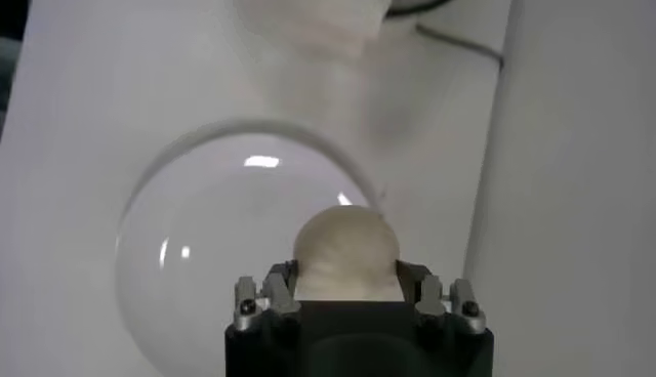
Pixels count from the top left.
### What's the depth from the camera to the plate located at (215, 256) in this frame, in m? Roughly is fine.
That's 0.39 m.

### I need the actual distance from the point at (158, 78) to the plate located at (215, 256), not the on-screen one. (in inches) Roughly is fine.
It's about 8 in.

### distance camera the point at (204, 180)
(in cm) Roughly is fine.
Roughly 38 cm.

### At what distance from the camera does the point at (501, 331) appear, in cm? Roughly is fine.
45 cm.

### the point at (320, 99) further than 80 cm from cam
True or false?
false

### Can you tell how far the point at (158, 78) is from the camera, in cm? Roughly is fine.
Somewhere near 37 cm.

